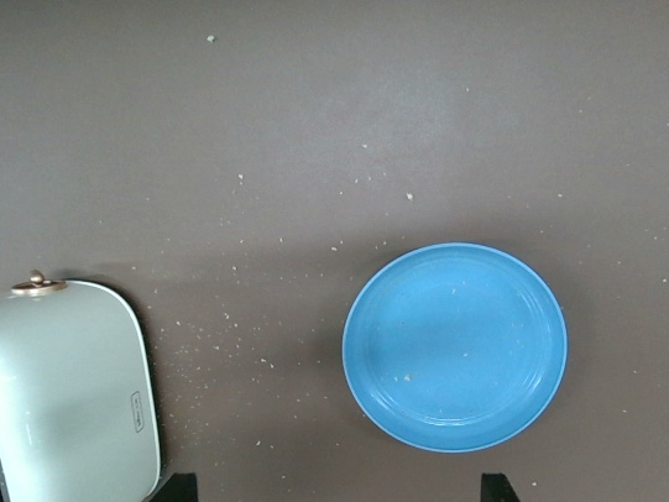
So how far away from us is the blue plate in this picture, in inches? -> Around 17.4 inches
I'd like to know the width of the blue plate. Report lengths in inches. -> Around 7.8 inches
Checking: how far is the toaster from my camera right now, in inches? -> Around 13.3 inches
